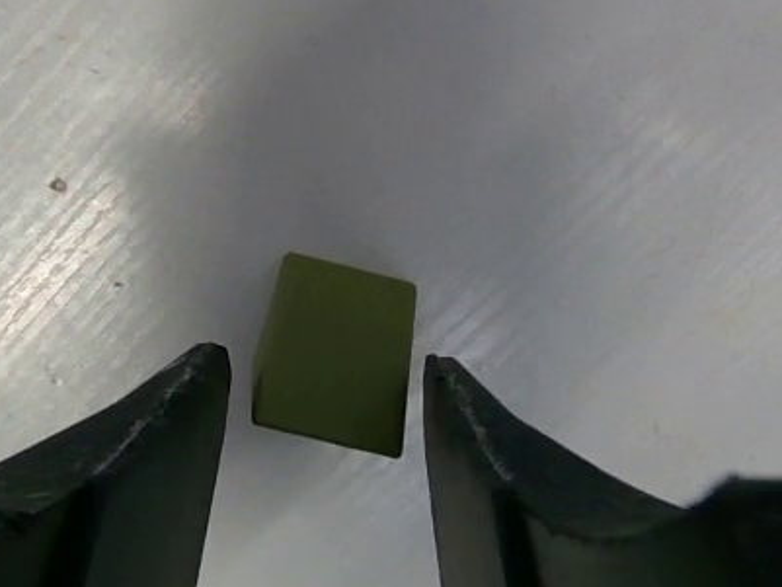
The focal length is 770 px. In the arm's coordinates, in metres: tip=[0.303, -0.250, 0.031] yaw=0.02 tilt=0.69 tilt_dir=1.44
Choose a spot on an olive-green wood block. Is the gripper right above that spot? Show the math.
Olive-green wood block: pixel (336, 357)
Going straight down, the gripper lands at: (319, 369)
Gap right in the picture ≈ 0.004 m
Gap up in the picture ≈ 0.002 m
Picture right, in the arm's axes = (cos(yaw), sin(yaw)) = (cos(0.02), sin(0.02)) = (1.000, 0.020)
Picture up, in the arm's axes = (-sin(yaw), cos(yaw)) = (-0.020, 1.000)
Move = gap right * picture right + gap up * picture up = 0.004 * (1.000, 0.020) + 0.002 * (-0.020, 1.000) = (0.004, 0.002) m
Goal = tip + move = (0.303, -0.250) + (0.004, 0.002) = (0.307, -0.248) m
Length of the move = sqrt(0.004^2 + 0.002^2) = 0.004 m
Lined up (within 0.02 m)? 0.004 < 0.02, so yes
